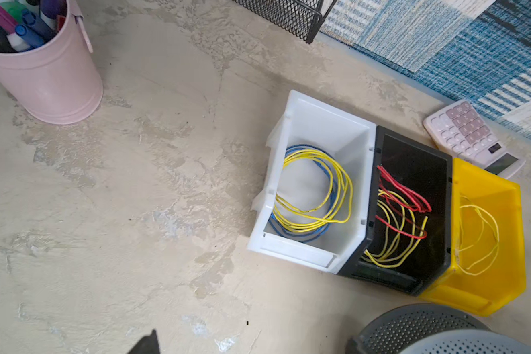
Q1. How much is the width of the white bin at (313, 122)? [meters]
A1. 0.122

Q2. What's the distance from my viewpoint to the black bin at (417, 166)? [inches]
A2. 15.0

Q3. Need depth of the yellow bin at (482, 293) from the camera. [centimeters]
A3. 37.4

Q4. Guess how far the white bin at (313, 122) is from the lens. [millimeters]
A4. 351

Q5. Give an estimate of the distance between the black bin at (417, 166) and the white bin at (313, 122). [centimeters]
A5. 16.6

